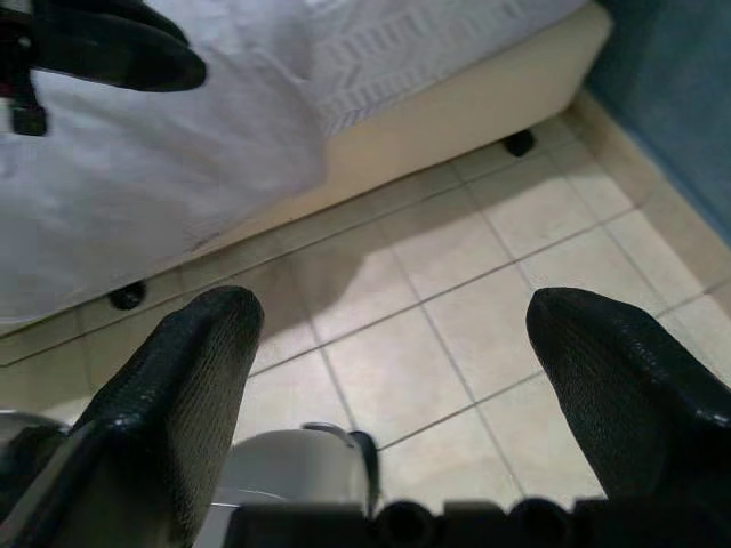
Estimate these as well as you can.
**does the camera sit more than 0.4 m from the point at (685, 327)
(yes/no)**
Yes

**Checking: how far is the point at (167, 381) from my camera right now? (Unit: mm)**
63 mm

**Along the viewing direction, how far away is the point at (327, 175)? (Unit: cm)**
67.7 cm

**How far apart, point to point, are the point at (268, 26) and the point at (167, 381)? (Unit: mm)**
497 mm

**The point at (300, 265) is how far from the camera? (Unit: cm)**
83.2 cm

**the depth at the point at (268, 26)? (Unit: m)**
0.476 m

